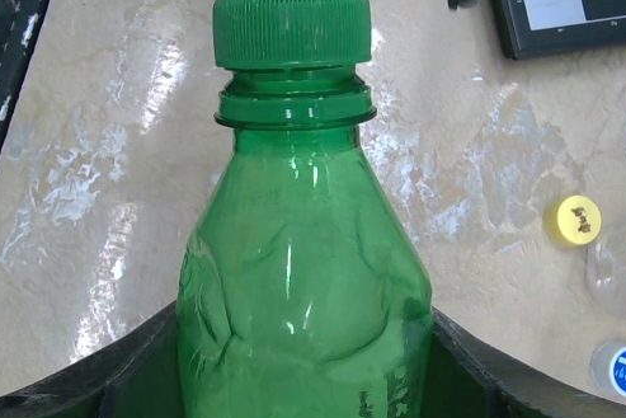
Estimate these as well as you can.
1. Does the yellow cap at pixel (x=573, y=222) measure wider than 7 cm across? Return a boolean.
false
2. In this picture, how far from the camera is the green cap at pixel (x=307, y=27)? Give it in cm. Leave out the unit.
8.3
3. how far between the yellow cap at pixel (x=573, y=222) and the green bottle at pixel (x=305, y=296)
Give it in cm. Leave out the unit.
24.5
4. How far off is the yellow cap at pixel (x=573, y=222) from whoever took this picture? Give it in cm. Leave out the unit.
28.4
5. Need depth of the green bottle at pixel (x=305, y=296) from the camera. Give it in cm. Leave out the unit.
9.4
